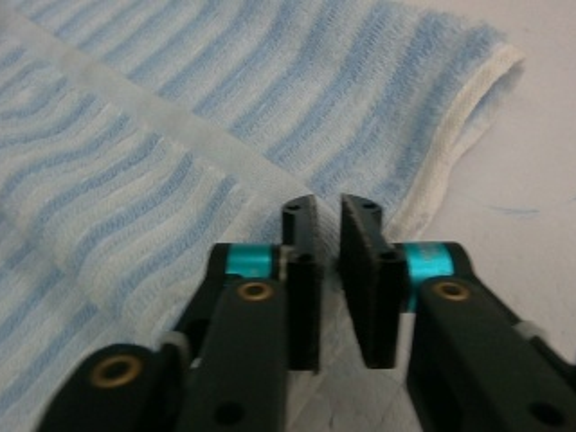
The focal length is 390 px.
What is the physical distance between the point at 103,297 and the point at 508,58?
0.135 metres

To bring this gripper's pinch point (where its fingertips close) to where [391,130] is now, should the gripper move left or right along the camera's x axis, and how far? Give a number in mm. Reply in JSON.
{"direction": "right", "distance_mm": 27}

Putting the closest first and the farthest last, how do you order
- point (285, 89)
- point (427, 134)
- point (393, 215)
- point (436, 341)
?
point (436, 341) < point (393, 215) < point (427, 134) < point (285, 89)

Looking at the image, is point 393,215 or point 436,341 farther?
point 393,215

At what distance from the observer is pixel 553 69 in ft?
0.456

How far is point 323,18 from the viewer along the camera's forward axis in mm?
158

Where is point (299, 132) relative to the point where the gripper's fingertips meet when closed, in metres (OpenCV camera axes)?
(-0.004, -0.037, 0.029)

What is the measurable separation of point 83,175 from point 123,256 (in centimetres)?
4.7

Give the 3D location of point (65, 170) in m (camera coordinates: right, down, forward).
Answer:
(-0.080, -0.016, 0.140)

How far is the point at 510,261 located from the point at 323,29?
0.364 ft

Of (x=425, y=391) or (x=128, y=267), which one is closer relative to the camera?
(x=425, y=391)

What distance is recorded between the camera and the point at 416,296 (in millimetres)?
69

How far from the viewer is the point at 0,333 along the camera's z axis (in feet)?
0.344

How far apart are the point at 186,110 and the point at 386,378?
0.115m

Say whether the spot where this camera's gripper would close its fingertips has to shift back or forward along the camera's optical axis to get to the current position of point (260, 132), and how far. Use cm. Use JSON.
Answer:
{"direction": "forward", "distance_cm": 3.1}

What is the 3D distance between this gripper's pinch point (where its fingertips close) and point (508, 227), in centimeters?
5.6

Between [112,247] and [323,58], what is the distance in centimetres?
10.5

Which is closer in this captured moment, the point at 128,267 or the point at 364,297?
the point at 364,297

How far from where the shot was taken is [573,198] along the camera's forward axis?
116mm

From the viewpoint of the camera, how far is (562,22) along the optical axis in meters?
0.149

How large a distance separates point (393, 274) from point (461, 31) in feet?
0.327

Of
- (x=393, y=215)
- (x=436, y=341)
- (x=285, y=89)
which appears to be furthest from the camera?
(x=285, y=89)

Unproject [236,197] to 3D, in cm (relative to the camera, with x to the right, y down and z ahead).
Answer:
(-1.5, -0.6, 11.5)

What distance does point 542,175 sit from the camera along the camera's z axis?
121 mm

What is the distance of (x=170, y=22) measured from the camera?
0.592 ft

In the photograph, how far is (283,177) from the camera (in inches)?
4.59

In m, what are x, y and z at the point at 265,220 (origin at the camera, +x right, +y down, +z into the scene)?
(-0.006, 0.001, 0.107)
